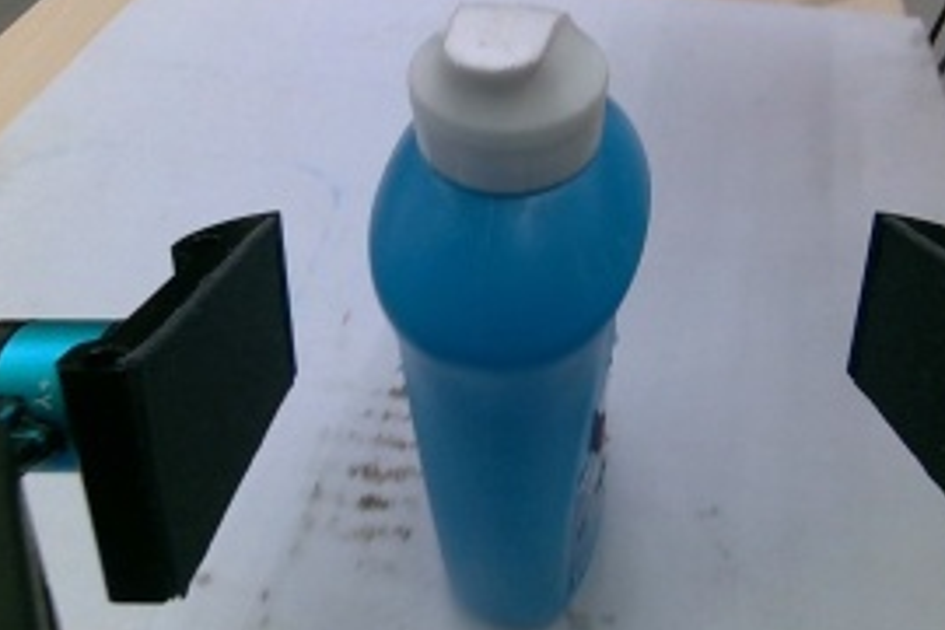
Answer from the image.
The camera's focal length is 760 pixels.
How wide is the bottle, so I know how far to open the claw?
Around 4.1 cm.
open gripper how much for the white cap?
Around 3.0 cm.
